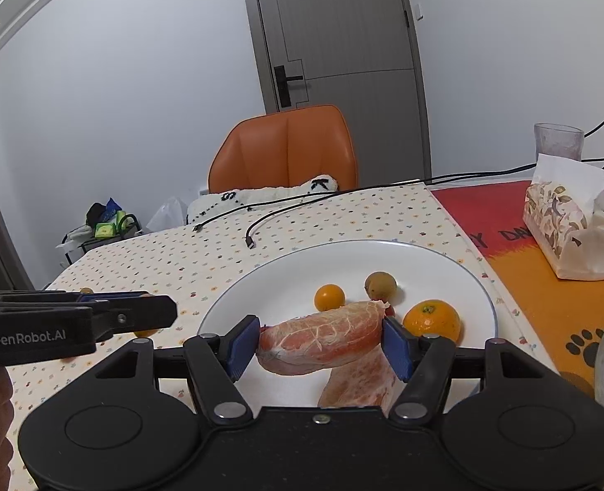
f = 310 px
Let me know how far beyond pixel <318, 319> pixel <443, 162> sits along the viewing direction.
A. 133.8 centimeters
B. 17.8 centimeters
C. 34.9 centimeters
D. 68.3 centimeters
A.
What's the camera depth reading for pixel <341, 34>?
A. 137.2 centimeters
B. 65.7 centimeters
A.
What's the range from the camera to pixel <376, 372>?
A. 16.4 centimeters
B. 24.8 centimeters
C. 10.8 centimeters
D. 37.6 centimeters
A.
